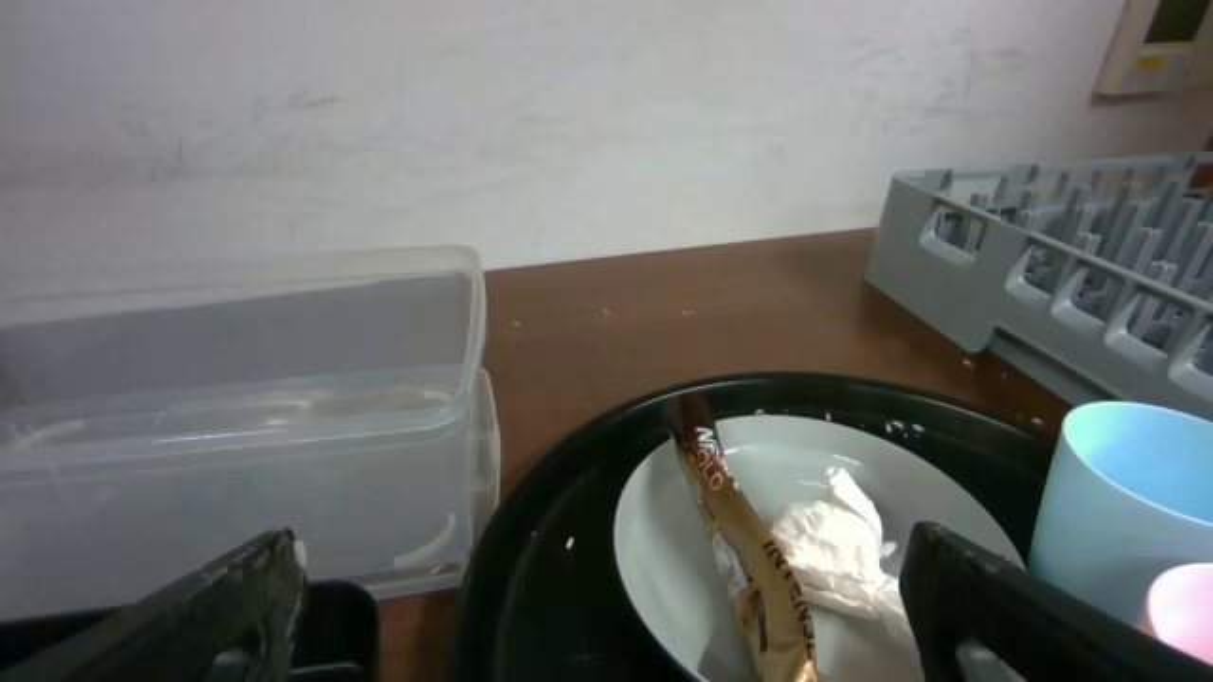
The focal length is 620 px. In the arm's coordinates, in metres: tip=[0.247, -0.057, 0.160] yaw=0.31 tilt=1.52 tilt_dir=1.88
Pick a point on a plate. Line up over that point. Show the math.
Plate: pixel (781, 448)
Going straight down, the gripper lands: below the picture
Gap right in the picture ~ 0.105 m
Gap up in the picture ~ 0.226 m
Picture right, in the arm's axes = (cos(yaw), sin(yaw)) = (cos(0.31), sin(0.31)) = (0.952, 0.305)
Picture up, in the arm's axes = (-sin(yaw), cos(yaw)) = (-0.305, 0.952)
Move = gap right * picture right + gap up * picture up = 0.105 * (0.952, 0.305) + 0.226 * (-0.305, 0.952) = (0.031, 0.247) m
New position = tip + move = (0.247, -0.057) + (0.031, 0.247) = (0.278, 0.190) m
Length of the move = sqrt(0.031**2 + 0.247**2) = 0.249 m
Lined up before the move (within 0.02 m)? 0.249 >= 0.02, so no
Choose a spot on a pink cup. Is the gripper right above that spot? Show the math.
Pink cup: pixel (1177, 614)
Going straight down, the gripper lands: below the picture
Gap right in the picture ~ 0.179 m
Gap up in the picture ~ 0.059 m
Picture right, in the arm's axes = (cos(yaw), sin(yaw)) = (cos(0.31), sin(0.31)) = (0.952, 0.305)
Picture up, in the arm's axes = (-sin(yaw), cos(yaw)) = (-0.305, 0.952)
Move = gap right * picture right + gap up * picture up = 0.179 * (0.952, 0.305) + 0.059 * (-0.305, 0.952) = (0.152, 0.111) m
New position = tip + move = (0.247, -0.057) + (0.152, 0.111) = (0.399, 0.054) m
Length of the move = sqrt(0.152**2 + 0.111**2) = 0.188 m
Lined up (within 0.02 m)? 0.188 >= 0.02, so no
